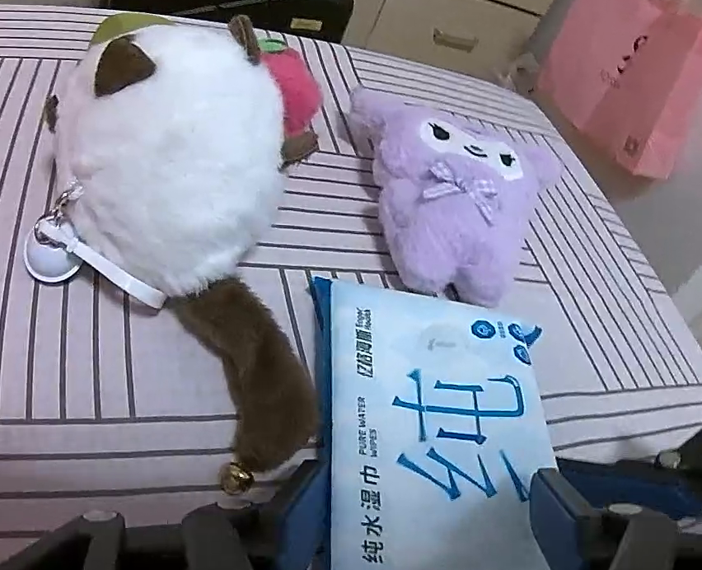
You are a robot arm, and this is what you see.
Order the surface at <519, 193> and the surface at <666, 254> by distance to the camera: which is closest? The surface at <519, 193>.
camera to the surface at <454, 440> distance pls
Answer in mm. 162 mm.
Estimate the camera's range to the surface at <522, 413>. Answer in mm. 172 mm.
